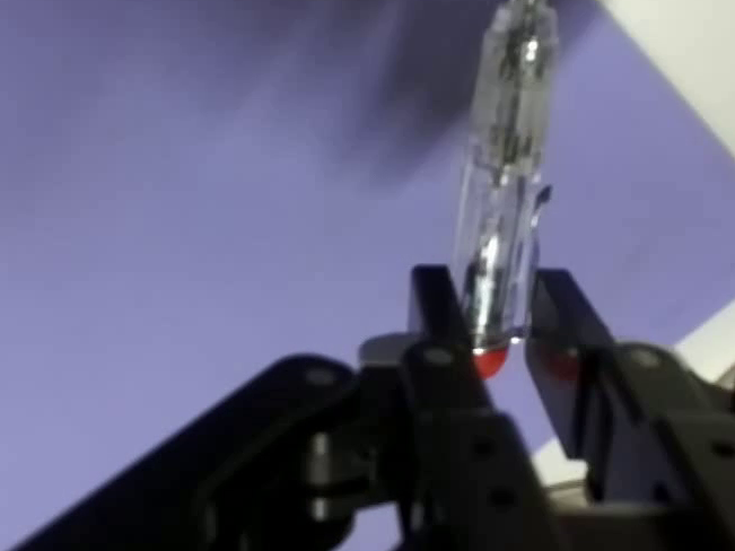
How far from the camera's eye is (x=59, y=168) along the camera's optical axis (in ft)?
0.708

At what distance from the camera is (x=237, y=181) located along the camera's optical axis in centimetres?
22.3

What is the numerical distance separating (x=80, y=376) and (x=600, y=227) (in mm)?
162

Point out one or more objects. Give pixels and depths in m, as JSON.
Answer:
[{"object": "screwdriver", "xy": [517, 90], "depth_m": 0.153}]

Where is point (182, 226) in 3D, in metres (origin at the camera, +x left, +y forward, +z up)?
(0.052, 0.229, 0.014)

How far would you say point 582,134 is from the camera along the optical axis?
0.741ft

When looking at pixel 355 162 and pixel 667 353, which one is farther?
pixel 355 162

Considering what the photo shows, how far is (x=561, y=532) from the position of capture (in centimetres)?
8.5

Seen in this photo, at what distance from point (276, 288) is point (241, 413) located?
0.133 metres

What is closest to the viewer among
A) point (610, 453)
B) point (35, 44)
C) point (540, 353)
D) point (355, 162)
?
point (610, 453)

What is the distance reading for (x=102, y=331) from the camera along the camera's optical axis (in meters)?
0.245

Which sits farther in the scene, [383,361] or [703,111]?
[703,111]

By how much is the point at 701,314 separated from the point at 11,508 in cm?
23.3

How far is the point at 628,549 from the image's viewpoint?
0.093 meters

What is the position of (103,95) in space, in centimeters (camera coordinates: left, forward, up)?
(6.7, 20.7, 4.6)

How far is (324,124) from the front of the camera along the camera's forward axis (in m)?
0.217

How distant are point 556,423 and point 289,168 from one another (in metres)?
0.107

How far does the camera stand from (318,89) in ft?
0.694
